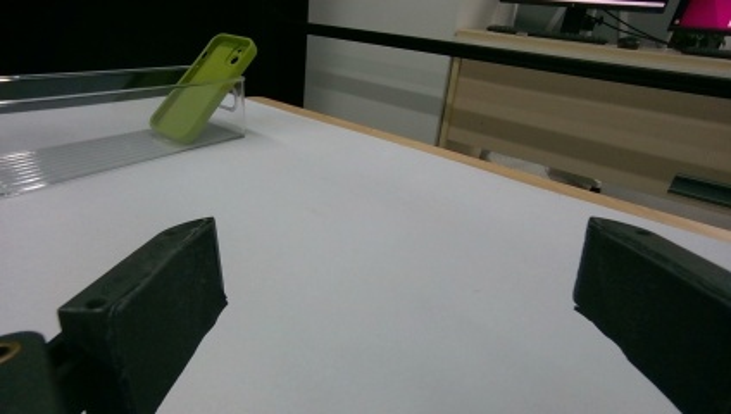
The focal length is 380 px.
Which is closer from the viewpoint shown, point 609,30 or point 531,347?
point 531,347

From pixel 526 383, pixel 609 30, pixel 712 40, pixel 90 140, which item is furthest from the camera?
pixel 609 30

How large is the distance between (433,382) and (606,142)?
136.9 centimetres

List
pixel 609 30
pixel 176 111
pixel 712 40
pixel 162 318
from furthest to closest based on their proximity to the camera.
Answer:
pixel 609 30, pixel 712 40, pixel 176 111, pixel 162 318

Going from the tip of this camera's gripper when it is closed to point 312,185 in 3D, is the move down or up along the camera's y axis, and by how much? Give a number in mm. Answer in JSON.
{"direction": "up", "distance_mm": 28}

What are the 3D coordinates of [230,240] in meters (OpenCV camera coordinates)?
(-0.099, 0.025, 0.276)

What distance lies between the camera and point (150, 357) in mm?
63

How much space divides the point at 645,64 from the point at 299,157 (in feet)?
3.910

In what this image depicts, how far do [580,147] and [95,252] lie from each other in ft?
4.739

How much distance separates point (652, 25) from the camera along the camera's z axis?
157.2 centimetres

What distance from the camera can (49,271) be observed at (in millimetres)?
230

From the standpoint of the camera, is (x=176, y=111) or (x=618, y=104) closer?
(x=176, y=111)

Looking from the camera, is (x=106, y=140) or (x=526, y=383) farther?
(x=106, y=140)

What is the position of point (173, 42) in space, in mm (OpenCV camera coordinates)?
(-603, -518, 1174)

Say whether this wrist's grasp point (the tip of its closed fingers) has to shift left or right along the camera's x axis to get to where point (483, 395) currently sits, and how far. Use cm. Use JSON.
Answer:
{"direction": "right", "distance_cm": 4.9}

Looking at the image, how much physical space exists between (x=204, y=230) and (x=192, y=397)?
12.4 centimetres

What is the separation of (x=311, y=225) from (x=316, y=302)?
90 millimetres

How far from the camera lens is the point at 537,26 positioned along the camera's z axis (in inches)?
75.03

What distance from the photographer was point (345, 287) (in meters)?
0.242

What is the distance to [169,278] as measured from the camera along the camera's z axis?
2.74 inches

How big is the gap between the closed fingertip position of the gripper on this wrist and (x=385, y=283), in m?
0.144

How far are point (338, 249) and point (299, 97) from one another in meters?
1.431

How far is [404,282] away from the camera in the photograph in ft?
0.826

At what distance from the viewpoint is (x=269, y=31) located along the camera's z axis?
1.488 m

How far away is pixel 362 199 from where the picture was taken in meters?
0.355

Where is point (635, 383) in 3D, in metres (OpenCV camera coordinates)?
(0.141, 0.092, 0.194)

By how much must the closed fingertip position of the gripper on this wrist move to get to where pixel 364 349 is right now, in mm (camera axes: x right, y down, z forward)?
(-9, 69, 86)
